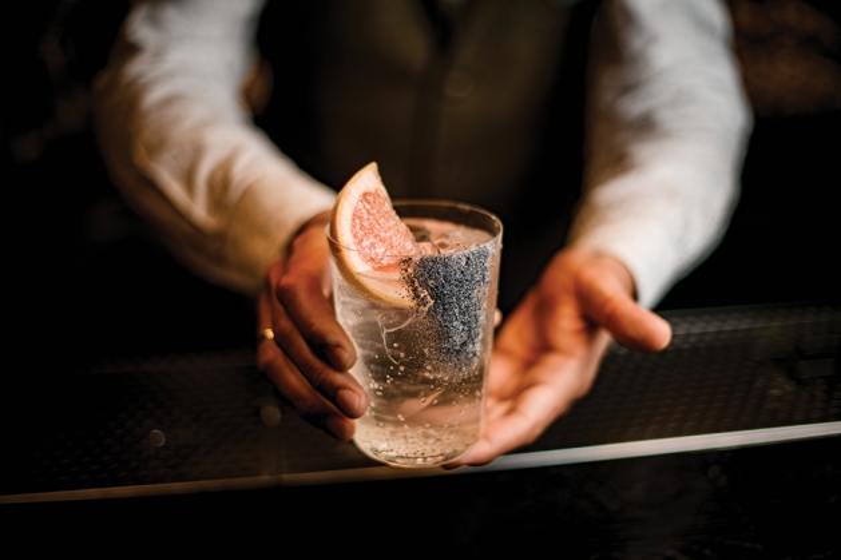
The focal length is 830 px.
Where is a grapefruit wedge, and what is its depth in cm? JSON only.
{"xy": [371, 238], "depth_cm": 39.4}
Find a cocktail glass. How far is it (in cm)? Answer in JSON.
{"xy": [425, 334], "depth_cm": 39.6}
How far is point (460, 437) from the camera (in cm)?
43.5
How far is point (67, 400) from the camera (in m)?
0.500
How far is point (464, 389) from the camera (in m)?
0.422
